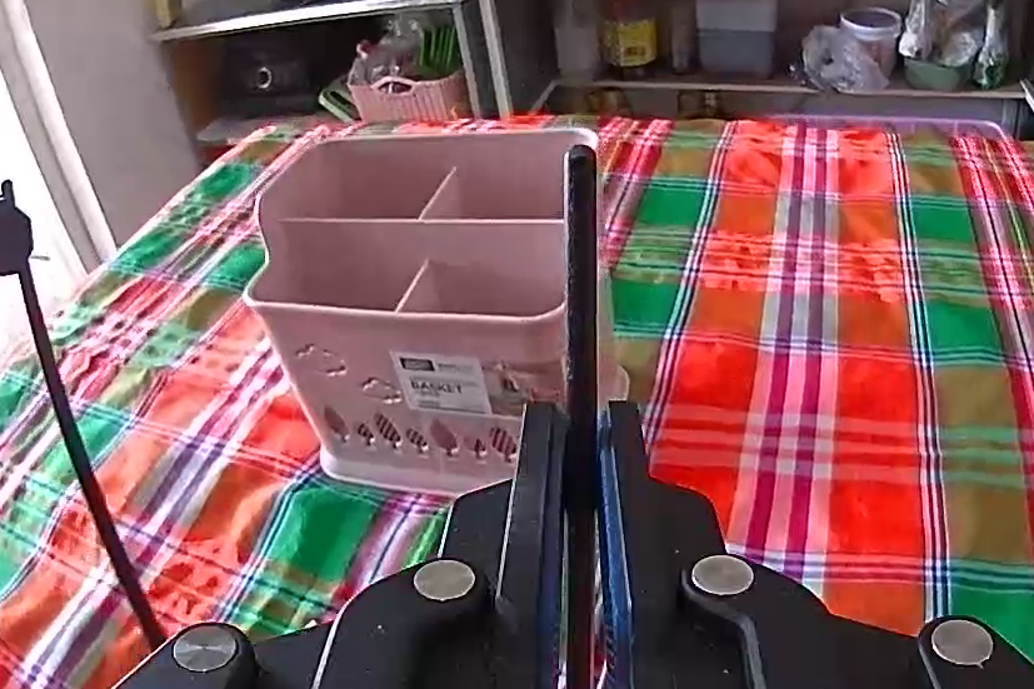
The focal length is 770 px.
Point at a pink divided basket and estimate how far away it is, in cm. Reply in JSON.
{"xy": [434, 209], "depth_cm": 33.4}
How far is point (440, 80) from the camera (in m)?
1.317
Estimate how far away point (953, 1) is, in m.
1.280
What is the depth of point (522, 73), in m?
1.399
